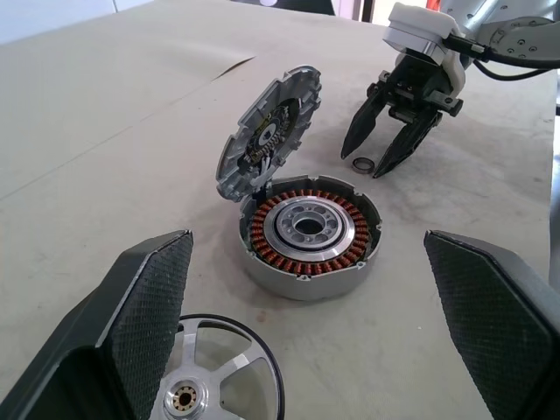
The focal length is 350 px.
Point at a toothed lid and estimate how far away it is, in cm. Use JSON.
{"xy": [273, 126], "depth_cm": 20.9}
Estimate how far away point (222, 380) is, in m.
0.16
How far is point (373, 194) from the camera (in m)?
0.29
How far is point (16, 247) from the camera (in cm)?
24.4
